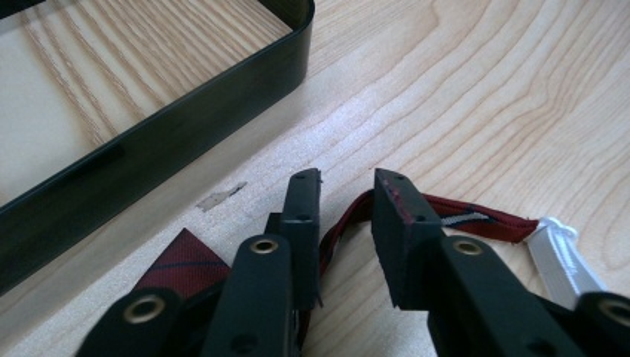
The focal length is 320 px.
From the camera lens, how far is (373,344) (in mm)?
99

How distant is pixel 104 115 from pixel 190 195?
0.043 metres

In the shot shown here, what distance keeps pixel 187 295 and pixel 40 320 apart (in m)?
0.050

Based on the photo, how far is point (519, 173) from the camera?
0.415 feet

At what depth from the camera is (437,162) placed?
0.126 metres

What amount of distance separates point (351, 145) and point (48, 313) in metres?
0.112

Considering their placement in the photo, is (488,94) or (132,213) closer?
(132,213)

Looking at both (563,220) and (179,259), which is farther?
(563,220)

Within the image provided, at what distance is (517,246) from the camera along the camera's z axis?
0.377 ft

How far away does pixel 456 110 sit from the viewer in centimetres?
13.7

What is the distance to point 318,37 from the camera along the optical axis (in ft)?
0.489

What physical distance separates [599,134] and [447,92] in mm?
67

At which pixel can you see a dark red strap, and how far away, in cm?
(483, 219), 10.2 cm

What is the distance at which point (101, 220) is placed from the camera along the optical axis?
0.345ft

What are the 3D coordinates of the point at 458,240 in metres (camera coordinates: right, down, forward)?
(0.031, 0.013, 0.070)

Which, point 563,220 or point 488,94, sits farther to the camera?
point 488,94

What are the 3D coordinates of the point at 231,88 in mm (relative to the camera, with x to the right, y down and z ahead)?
(-27, -29, 104)

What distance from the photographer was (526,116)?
0.138 meters
